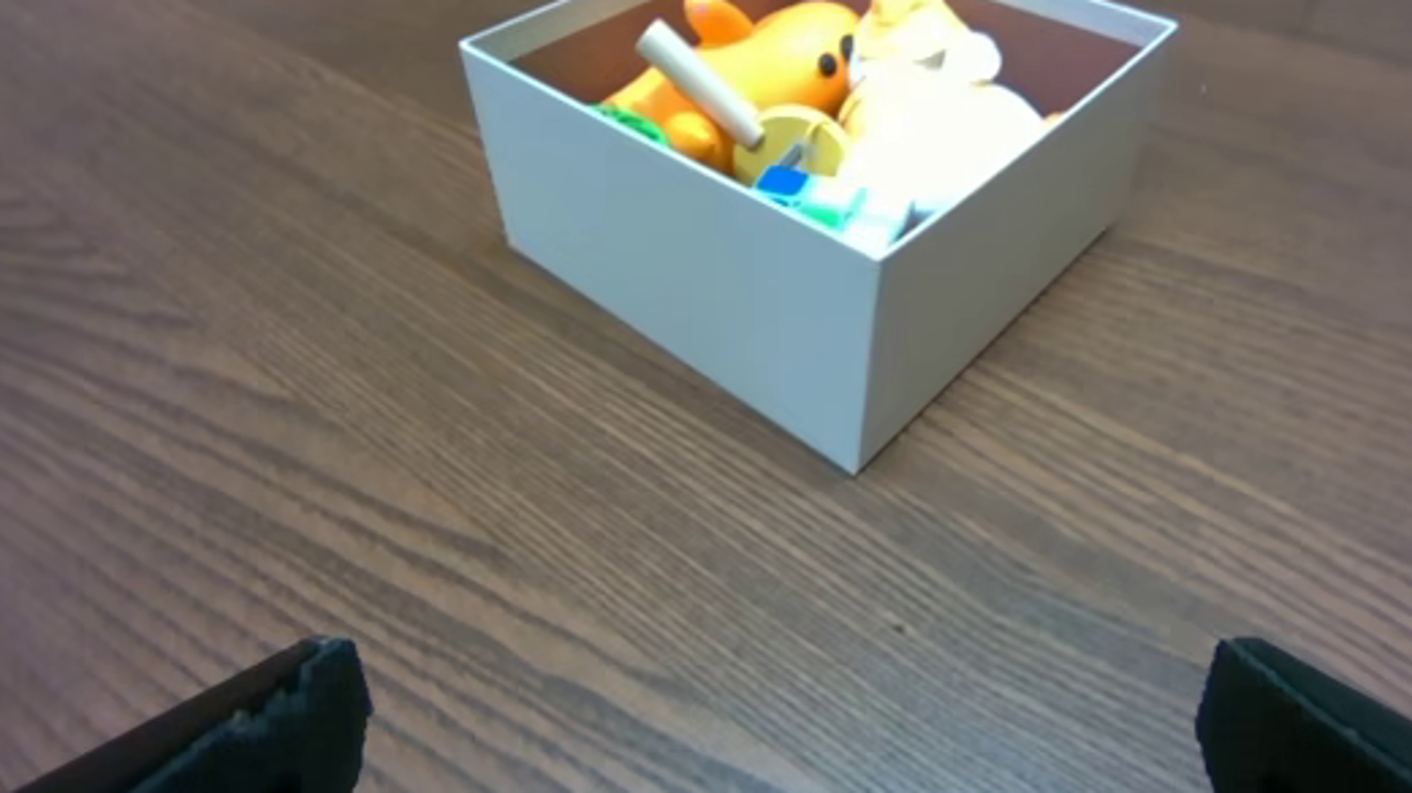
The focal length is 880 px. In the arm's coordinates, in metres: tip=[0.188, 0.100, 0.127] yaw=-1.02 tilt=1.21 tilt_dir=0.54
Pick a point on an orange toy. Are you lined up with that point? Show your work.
Orange toy: at (783, 55)
Spot straight below the gripper: below the image
Gap right in the image ≈ 0.005 m
Gap up in the image ≈ 0.317 m
Image right, in the arm's axes = (cos(yaw), sin(yaw)) = (cos(-1.02), sin(-1.02)) = (0.523, -0.852)
Image up, in the arm's axes = (-sin(yaw), cos(yaw)) = (0.852, 0.523)
Move = gap right × image right + gap up × image up = 0.005 × (0.523, -0.852) + 0.317 × (0.852, 0.523) = (0.273, 0.162) m
Target = tip + move = (0.188, 0.100) + (0.273, 0.162) = (0.461, 0.262) m
Distance to move = √(0.273² + 0.162²) = 0.317 m
Lined up (within 0.02 m)? 0.317 ≥ 0.02, so no
